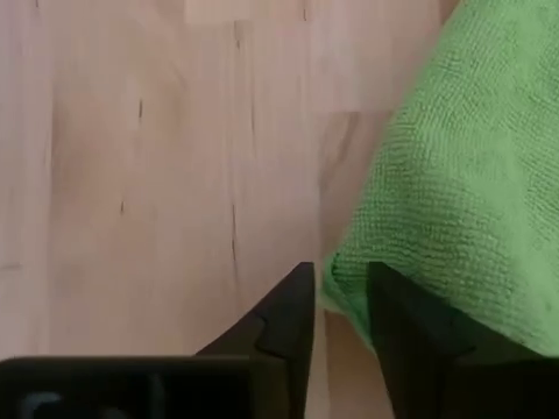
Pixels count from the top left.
> So how far away from us is the surface at [99, 116] in this picture?
[1] 8.2 in
[2] 5.3 in
[3] 2.2 in
[4] 3.4 in
[2] 5.3 in
> So how far is the surface at [42, 153] from the surface at [355, 284]?
[1] 4.5 in
[2] 6.7 in
[1] 4.5 in
> How far back from the lens is the surface at [355, 284]?
[1] 2.5 in
[2] 4.3 in
[3] 7.4 in
[4] 12.7 in
[2] 4.3 in
